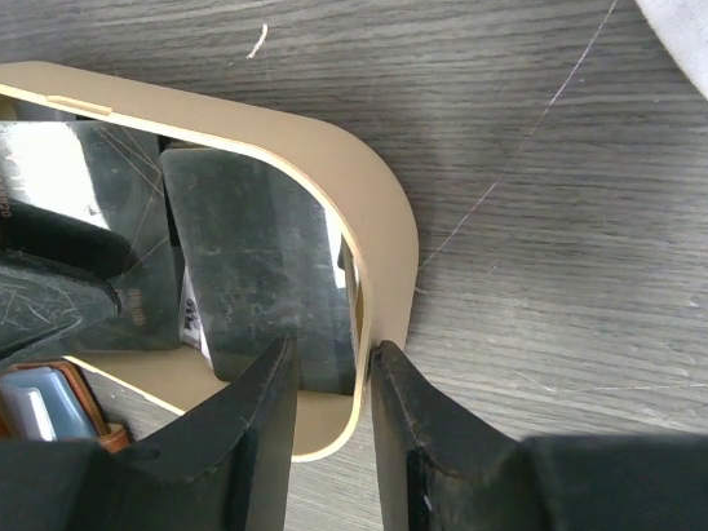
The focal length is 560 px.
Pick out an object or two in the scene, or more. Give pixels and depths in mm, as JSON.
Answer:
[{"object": "silvery card", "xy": [72, 173], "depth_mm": 168}, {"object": "black card", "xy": [253, 252], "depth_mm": 165}]

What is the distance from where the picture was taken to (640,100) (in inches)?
5.13

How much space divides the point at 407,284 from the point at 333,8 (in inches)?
3.09

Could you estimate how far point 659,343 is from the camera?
0.15 m

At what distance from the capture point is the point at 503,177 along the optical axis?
152 mm

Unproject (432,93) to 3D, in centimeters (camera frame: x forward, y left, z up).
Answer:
(15.1, -2.1, 4.6)

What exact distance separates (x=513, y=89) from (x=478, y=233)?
4.0 cm

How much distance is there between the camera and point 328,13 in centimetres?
15.5

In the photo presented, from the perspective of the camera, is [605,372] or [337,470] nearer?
[605,372]

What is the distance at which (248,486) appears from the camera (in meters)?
0.07

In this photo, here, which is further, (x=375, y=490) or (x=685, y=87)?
(x=375, y=490)

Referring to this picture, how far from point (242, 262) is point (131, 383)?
0.226ft

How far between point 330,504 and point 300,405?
0.281 feet

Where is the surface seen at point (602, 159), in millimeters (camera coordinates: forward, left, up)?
(139, -61, 26)

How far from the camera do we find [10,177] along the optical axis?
17.0cm

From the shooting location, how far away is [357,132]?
166 mm

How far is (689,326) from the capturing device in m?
0.14

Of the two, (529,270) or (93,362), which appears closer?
(529,270)
